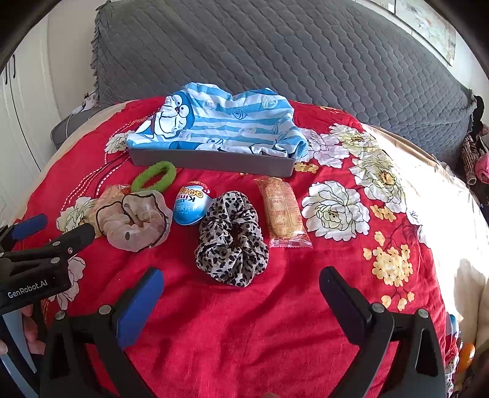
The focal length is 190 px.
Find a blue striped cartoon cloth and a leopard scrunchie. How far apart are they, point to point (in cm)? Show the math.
Blue striped cartoon cloth: at (201, 116), depth ≈ 42.7 cm
Leopard scrunchie: at (231, 260), depth ≈ 16.9 cm
Gap in the image plane ≈ 30.6 cm
Depth gap = 42.7 - 16.9 = 25.8 cm
Straight-line distance = √(gap in the image plane² + depth gap²) = √(30.6² + 25.8²) = 40.0 cm
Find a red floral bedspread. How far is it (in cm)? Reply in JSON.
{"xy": [211, 339], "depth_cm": 14.8}
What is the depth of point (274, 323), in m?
0.158
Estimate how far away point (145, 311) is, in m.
0.078
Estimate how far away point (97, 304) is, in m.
0.153
